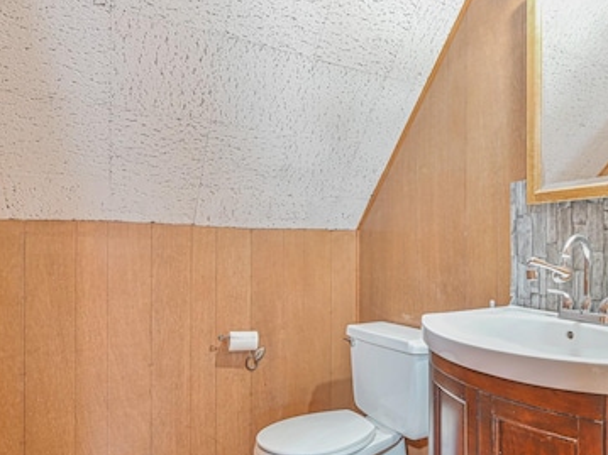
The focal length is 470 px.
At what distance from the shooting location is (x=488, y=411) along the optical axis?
0.89 m

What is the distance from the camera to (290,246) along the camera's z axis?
7.54ft

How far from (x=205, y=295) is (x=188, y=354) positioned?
0.26 metres

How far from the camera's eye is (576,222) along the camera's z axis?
48.2 inches

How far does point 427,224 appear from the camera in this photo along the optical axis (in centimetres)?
186

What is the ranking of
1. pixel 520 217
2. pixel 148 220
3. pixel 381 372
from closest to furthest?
pixel 520 217 → pixel 381 372 → pixel 148 220

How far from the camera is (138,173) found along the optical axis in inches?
74.3

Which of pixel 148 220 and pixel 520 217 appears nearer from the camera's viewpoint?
pixel 520 217

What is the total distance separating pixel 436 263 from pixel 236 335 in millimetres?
941

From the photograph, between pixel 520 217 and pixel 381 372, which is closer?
pixel 520 217

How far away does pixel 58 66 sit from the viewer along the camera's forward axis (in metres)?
1.54

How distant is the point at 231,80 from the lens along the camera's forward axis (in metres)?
1.69

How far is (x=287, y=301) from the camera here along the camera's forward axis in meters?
2.28

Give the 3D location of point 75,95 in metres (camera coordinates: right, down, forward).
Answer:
(-0.69, -0.41, 1.62)

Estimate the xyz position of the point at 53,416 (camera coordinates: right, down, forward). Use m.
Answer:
(-0.94, 0.73, 1.94)

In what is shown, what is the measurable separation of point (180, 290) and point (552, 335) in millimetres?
1536

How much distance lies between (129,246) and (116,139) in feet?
1.61

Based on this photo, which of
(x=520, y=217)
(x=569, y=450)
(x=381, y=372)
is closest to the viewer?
(x=569, y=450)

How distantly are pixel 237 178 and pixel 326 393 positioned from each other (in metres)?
1.14

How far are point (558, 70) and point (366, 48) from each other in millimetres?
678

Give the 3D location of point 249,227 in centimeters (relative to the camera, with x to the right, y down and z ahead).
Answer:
(-23, 1, 222)

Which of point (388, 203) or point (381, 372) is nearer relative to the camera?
point (381, 372)

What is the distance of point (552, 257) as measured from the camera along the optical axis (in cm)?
128
